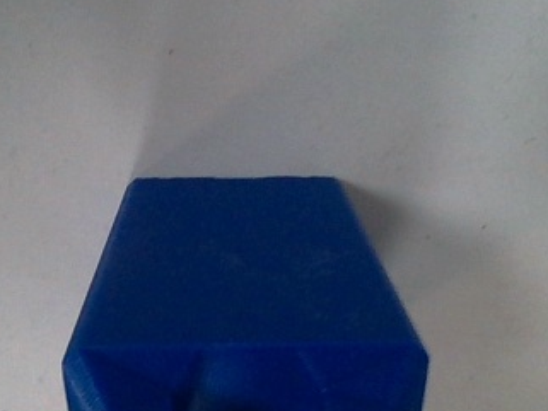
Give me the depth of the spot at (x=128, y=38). about 12.9 cm
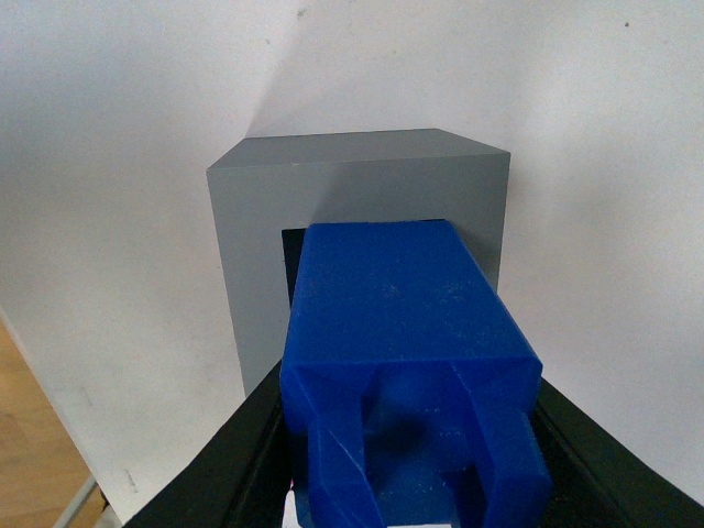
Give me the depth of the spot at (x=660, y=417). about 27.4 cm
